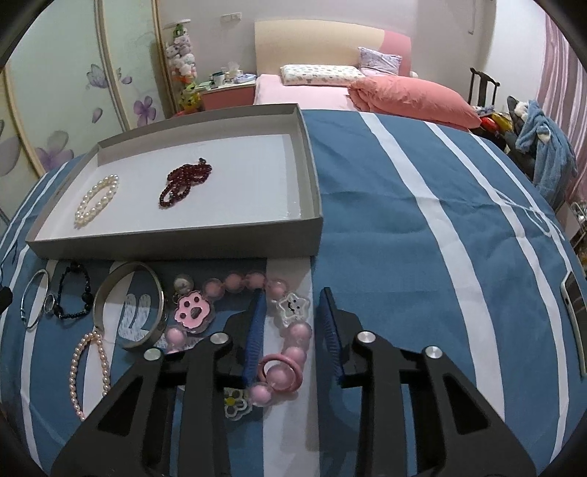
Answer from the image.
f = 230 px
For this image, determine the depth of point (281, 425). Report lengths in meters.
0.085 meters
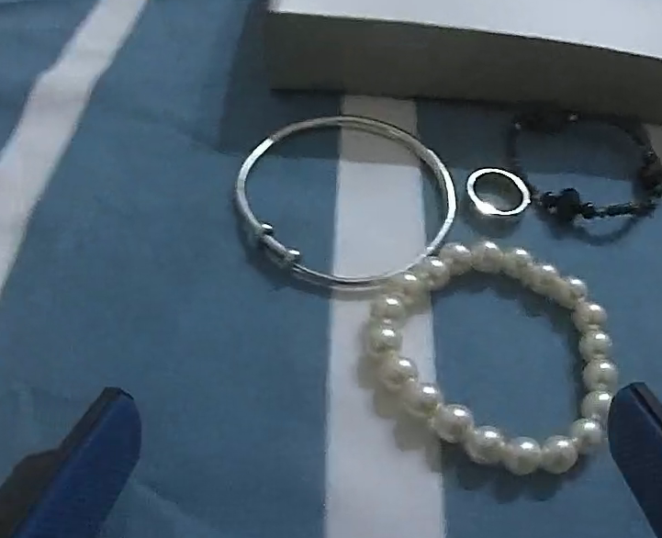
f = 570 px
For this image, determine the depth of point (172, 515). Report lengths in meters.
0.121 meters
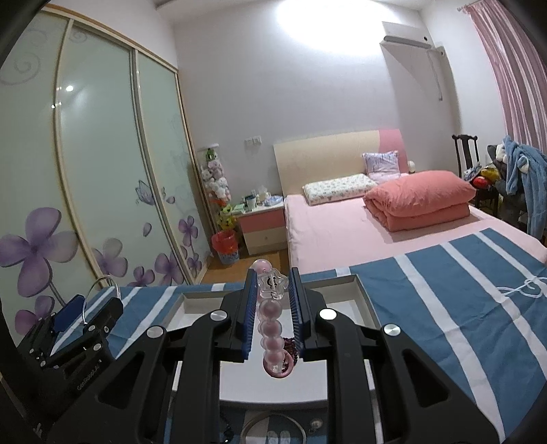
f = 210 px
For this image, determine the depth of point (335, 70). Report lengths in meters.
1.819 meters
